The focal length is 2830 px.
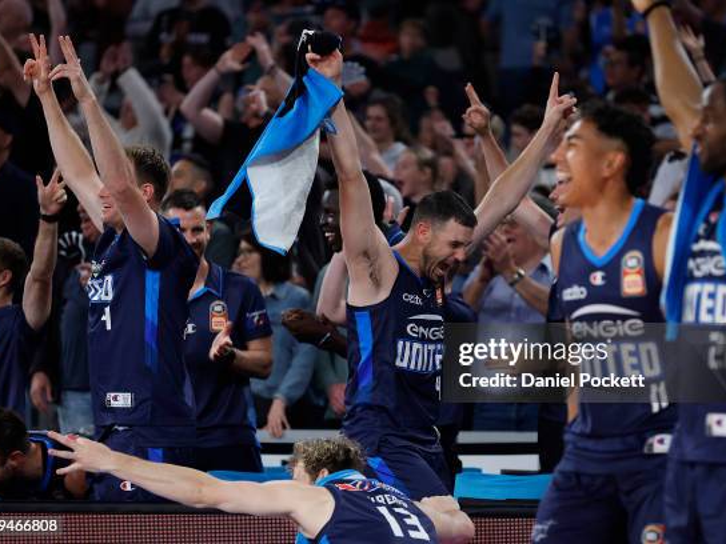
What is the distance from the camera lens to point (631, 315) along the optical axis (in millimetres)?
10050

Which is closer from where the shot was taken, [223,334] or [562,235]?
[562,235]

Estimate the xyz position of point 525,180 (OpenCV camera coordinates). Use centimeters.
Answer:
(82, -46, 1426)

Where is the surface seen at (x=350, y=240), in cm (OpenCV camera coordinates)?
(-6, -14, 1296)

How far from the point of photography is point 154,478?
10.6m

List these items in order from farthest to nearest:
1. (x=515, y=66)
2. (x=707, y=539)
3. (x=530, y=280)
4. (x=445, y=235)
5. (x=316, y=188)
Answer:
(x=515, y=66)
(x=316, y=188)
(x=530, y=280)
(x=445, y=235)
(x=707, y=539)

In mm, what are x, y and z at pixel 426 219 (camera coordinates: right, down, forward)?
(303, -252, 13525)

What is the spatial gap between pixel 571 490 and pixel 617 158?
1214mm

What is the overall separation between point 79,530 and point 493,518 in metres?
2.08

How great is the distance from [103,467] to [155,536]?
3728mm

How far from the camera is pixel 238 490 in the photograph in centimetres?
1076

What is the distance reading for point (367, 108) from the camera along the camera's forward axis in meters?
22.6

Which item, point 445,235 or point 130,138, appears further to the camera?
point 130,138

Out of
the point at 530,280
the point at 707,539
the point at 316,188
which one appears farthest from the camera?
the point at 316,188

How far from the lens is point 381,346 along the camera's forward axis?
43.5 ft

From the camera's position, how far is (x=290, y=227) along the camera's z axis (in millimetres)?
12529

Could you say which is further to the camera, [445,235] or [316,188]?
[316,188]

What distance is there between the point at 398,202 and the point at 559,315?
2.30m

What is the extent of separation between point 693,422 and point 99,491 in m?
5.87

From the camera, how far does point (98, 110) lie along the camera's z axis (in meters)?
13.1

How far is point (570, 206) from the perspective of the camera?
34.4 feet

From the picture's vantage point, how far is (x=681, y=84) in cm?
983

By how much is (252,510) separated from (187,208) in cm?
530
